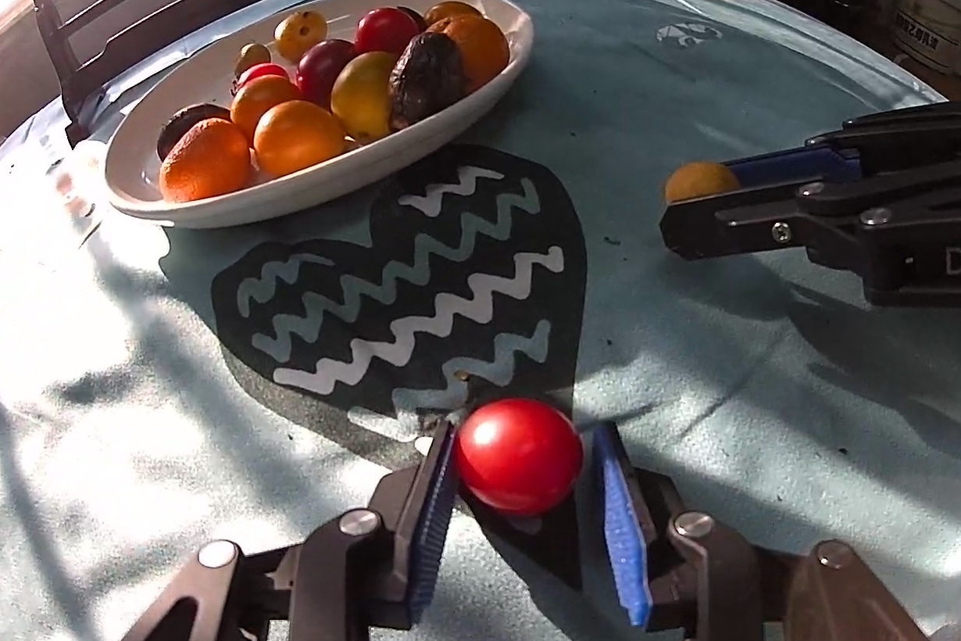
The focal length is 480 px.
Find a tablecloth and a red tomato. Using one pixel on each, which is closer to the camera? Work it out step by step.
Tablecloth: at (759, 73), depth: about 24.3 cm
Red tomato: at (519, 456), depth: about 10.5 cm
Depths: 10.5 < 24.3
Answer: red tomato
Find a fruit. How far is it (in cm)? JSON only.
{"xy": [701, 180], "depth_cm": 13.5}
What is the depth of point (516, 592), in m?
0.10
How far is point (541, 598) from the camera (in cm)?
10.4
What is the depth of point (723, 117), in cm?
22.7
